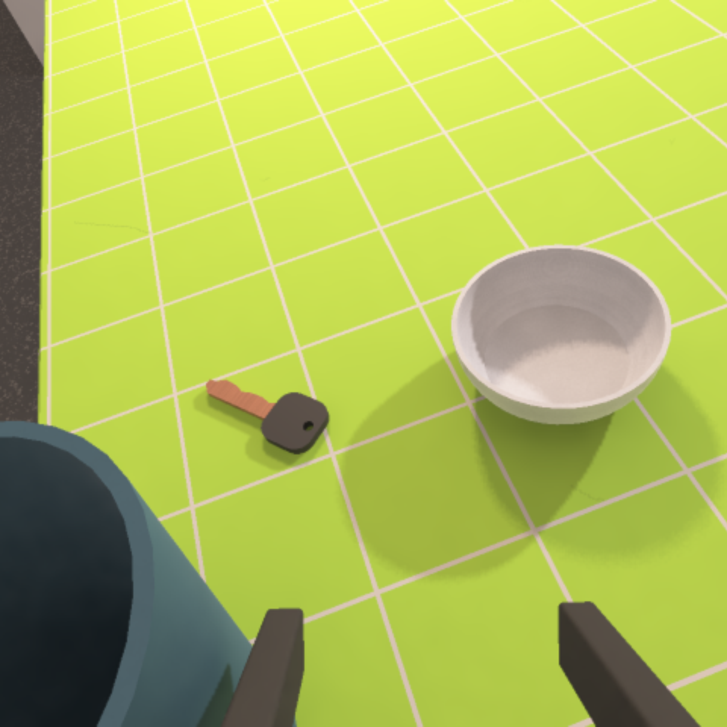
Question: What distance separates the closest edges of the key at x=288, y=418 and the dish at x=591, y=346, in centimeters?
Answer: 5.0 centimeters.

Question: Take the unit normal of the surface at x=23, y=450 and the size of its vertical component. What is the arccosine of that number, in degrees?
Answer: 84°.

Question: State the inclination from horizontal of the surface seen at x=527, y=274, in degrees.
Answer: 72°.

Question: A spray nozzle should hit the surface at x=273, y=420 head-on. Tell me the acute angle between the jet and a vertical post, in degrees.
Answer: 2°.

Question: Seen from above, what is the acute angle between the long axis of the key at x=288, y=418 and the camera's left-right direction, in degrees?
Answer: 31°.

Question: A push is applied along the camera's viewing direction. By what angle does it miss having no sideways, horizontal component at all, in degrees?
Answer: 39°.

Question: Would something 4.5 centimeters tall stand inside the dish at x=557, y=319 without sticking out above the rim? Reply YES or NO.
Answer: NO.

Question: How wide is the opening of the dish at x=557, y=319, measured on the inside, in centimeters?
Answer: 6.5 centimeters.

